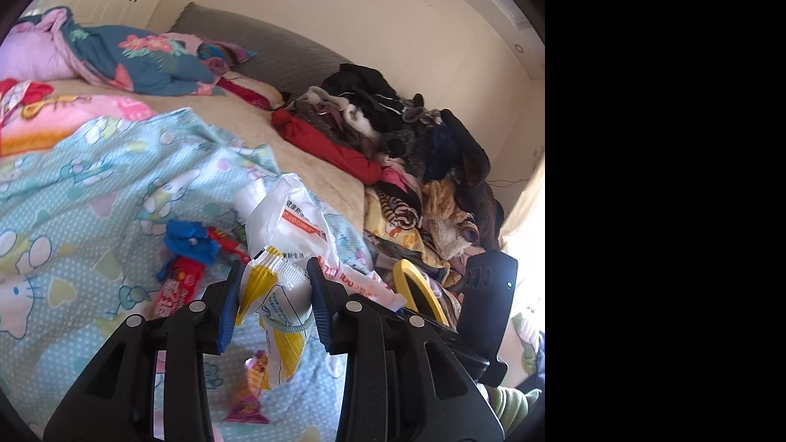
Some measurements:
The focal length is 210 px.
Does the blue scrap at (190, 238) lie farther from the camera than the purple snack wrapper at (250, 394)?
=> Yes.
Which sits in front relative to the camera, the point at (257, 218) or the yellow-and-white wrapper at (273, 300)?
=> yellow-and-white wrapper at (273, 300)
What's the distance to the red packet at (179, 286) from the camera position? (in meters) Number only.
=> 0.165
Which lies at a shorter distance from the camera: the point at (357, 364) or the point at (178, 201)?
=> point at (357, 364)
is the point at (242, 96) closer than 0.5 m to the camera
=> No.
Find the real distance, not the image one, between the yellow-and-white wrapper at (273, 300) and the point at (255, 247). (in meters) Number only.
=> 0.046
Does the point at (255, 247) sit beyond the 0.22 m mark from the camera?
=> No.
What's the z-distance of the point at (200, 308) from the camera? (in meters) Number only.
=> 0.074
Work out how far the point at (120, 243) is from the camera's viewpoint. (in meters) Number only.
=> 0.170
